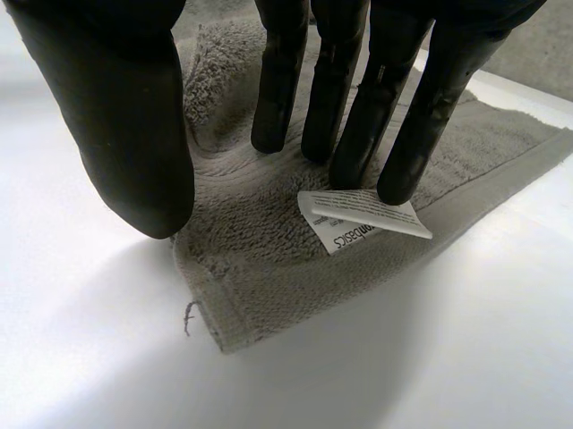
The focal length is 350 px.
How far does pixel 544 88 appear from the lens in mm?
599

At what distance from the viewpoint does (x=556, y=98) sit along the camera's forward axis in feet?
1.900

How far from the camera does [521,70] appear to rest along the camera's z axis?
614mm

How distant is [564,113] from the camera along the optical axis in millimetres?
529

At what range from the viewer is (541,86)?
1.975ft

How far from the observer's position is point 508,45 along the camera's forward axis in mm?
617

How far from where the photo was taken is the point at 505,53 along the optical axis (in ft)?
2.045
